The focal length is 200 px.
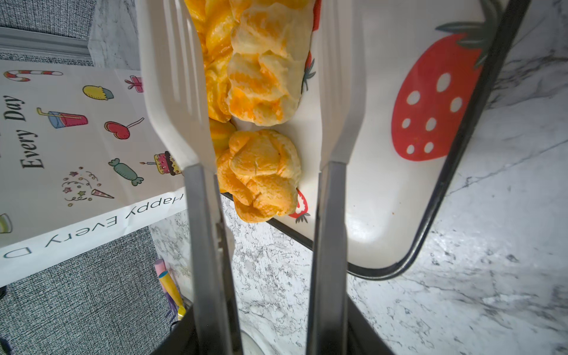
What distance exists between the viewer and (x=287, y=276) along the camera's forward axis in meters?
0.25

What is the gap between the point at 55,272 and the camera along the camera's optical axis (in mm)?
522

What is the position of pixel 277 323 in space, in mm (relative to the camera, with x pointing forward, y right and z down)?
(292, 3, 211)

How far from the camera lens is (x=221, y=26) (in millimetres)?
172

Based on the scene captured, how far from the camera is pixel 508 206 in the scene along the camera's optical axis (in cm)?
11.2

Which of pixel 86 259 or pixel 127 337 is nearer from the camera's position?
pixel 86 259

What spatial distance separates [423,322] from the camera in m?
0.16

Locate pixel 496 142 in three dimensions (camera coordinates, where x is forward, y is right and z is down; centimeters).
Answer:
(10.9, 12.2, -1.4)

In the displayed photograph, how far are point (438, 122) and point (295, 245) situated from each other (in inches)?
6.81

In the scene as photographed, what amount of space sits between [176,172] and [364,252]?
25.6cm

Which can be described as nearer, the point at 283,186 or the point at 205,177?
the point at 205,177

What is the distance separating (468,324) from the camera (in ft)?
0.46

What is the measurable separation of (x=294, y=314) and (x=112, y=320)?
657 millimetres

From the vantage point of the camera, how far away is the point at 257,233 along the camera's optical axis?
0.27m

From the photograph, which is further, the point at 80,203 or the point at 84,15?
the point at 84,15

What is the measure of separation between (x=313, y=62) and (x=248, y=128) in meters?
0.10

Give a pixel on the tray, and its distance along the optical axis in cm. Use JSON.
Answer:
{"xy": [384, 215], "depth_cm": 15.3}

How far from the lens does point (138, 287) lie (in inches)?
25.51
